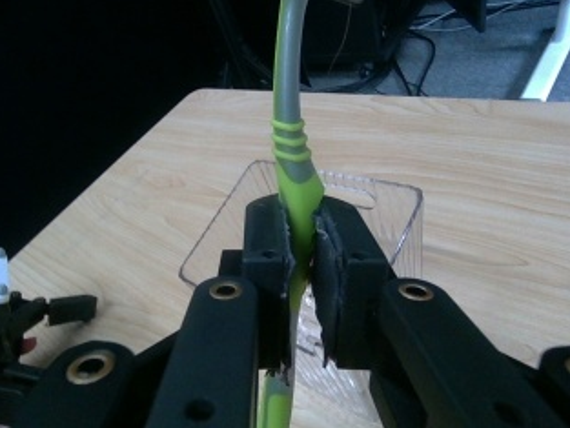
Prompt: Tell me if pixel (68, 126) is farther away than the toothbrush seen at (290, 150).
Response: Yes.

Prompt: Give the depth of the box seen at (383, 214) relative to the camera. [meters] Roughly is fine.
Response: It's roughly 0.23 meters from the lens.

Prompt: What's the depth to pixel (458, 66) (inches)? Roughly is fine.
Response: Depth: 62 inches.

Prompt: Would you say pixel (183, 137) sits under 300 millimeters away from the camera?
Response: No.

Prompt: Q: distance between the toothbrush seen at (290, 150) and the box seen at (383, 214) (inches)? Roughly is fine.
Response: It comes to 6 inches.

